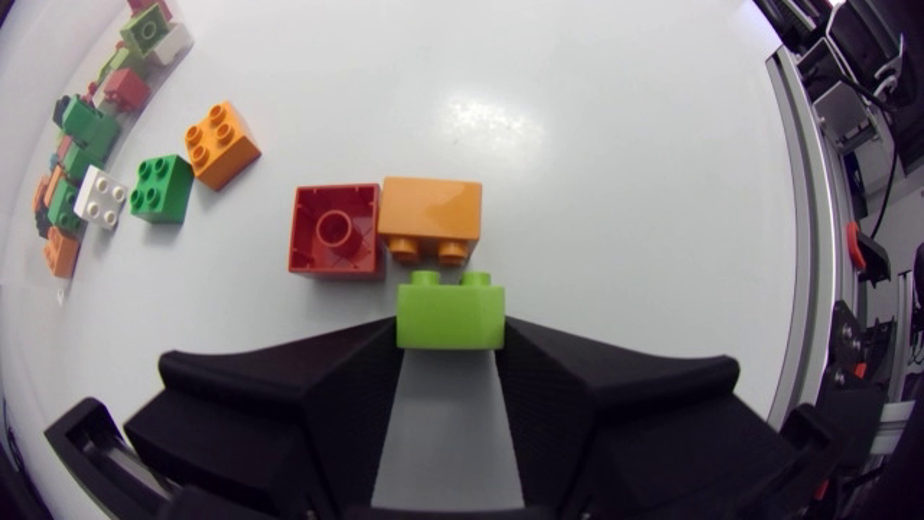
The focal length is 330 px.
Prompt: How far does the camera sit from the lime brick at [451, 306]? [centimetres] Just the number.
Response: 9.5

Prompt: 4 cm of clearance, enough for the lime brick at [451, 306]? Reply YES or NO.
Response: YES

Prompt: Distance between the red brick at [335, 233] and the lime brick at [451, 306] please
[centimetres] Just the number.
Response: 5.2

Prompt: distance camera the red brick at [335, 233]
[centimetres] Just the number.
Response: 11.6

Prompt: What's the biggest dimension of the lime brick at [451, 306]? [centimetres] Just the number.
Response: 3.2

